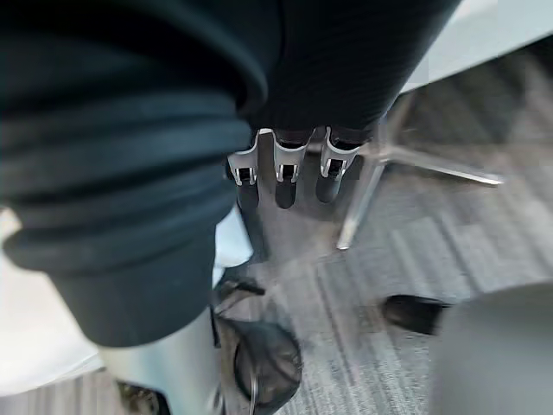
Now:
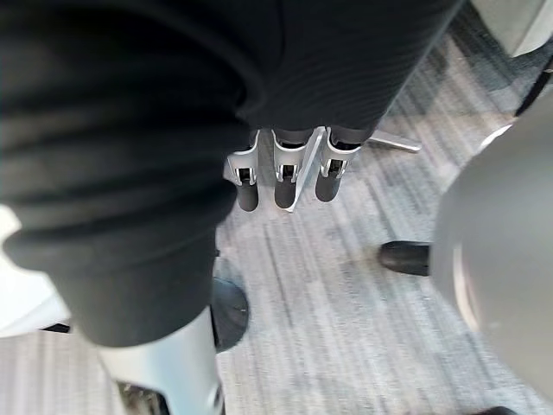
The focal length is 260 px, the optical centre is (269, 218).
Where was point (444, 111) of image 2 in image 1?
[527, 140]
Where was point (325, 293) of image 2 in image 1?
[391, 348]
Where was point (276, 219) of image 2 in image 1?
[327, 256]
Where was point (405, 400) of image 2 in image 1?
out of view
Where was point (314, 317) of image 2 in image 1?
[379, 375]
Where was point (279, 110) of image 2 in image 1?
on the gripper
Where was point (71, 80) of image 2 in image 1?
on the gripper
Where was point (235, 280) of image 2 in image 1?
[283, 324]
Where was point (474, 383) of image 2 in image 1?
out of view
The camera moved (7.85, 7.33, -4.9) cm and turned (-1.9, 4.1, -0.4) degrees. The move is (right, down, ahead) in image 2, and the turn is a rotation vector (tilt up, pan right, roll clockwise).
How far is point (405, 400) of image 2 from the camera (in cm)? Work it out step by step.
In image 1: out of view, so can't triangulate
Estimated depth: about 49.4 cm
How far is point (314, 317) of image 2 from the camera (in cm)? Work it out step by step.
In image 1: (379, 375)
Lens distortion: small
Corrected for the turn = (379, 375) rotated by (1.9, -4.1, 0.4) degrees = (355, 360)
Shift in y = 360 - 317 = 43 px
Pixels from centre = 360 - 218 = 142 px
Depth = (focal length * move down - pixels from centre * move ahead) / shift = (260 * 7.33 - 142 * (-4.9)) / 43 = (1905.8 - (-695.8)) / 43 = 2601.6 / 43 = 60.5 cm
